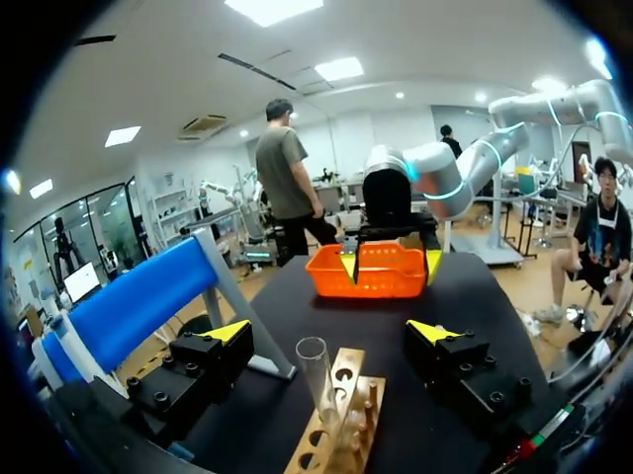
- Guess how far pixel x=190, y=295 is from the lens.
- 0.7ft
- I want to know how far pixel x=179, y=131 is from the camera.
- 9.2ft
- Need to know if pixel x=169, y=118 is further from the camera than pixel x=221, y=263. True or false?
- true
